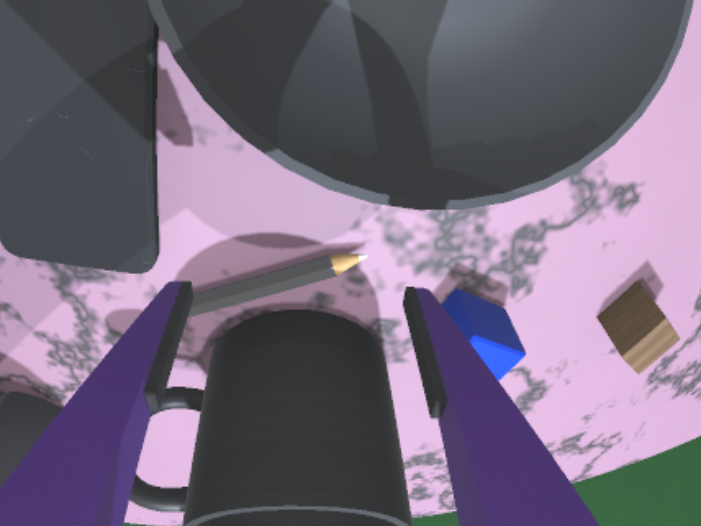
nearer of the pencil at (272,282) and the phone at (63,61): The phone
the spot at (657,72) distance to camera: 97 mm
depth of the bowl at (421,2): 116 mm
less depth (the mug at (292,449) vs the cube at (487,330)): The mug
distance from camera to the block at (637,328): 186 mm
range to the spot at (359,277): 178 mm
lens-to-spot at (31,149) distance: 123 mm
